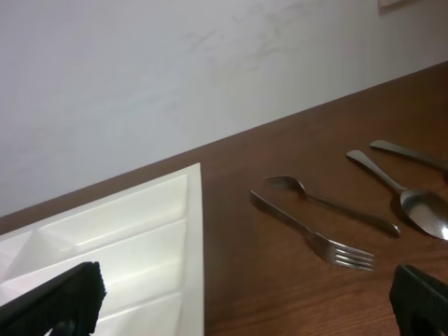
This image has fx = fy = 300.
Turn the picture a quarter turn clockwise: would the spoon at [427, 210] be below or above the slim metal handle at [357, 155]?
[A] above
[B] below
[B]

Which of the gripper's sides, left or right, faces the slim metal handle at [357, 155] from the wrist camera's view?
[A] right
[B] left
[A]

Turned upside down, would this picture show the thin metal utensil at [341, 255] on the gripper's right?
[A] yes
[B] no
[B]

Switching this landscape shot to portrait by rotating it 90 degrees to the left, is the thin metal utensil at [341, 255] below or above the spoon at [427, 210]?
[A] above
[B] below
[B]

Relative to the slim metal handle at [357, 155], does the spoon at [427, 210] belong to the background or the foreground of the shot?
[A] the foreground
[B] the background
[A]

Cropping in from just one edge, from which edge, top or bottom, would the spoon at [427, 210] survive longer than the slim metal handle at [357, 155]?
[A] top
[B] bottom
[A]

